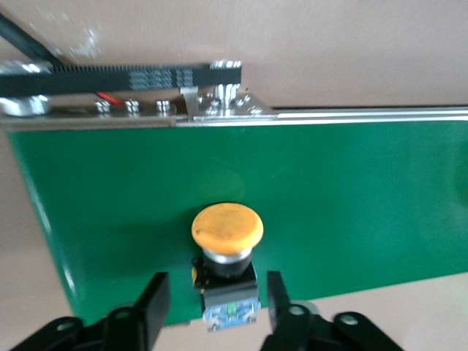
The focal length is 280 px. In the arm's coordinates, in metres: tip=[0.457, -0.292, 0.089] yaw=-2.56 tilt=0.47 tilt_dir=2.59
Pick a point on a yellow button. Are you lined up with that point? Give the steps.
Yellow button: at (228, 228)
Going straight down, the gripper lands at: (218, 285)
Gap right in the image ≈ 0.009 m
Gap up in the image ≈ 0.032 m
Image right, in the arm's axes = (cos(yaw), sin(yaw)) = (cos(-2.56), sin(-2.56)) = (-0.836, -0.549)
Image up, in the arm's axes = (-sin(yaw), cos(yaw)) = (0.549, -0.836)
Move = gap right × image right + gap up × image up = 0.009 × (-0.836, -0.549) + 0.032 × (0.549, -0.836) = (0.010, -0.032) m
New position = tip + move = (0.457, -0.292) + (0.010, -0.032) = (0.467, -0.324) m
Length of the move = √(0.010² + (-0.032)²) = 0.034 m
Lined up (within 0.02 m)? 0.034 ≥ 0.02, so no
